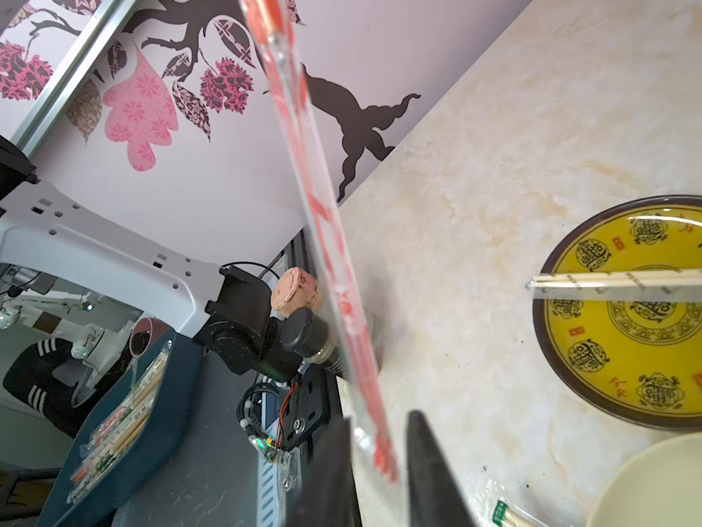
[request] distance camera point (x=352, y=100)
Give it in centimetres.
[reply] It's 65.1 cm away.
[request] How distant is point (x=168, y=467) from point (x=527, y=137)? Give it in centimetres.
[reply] 68.7 cm
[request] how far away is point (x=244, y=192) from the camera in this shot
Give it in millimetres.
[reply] Maybe 703 mm.
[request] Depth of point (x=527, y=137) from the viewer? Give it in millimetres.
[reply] Point (x=527, y=137) sits about 402 mm away.
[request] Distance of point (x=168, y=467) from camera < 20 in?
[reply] No.
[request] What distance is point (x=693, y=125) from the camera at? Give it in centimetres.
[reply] It's roughly 26.7 cm from the lens.
